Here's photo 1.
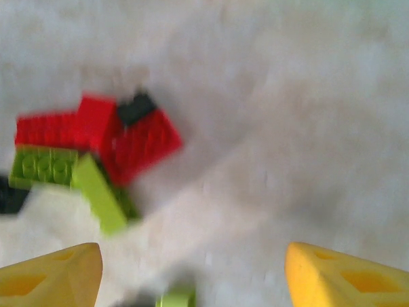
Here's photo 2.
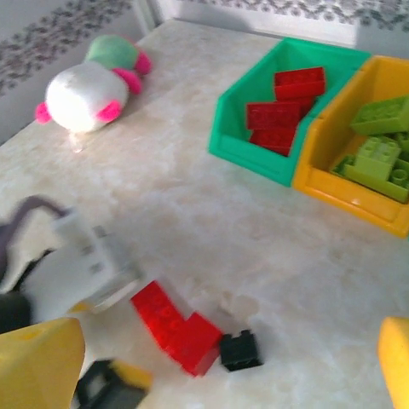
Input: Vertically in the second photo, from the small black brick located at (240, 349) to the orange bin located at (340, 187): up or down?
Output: Up.
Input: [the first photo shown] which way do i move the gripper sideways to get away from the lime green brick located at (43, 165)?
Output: Right.
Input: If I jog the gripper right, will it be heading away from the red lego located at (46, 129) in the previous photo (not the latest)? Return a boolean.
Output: True
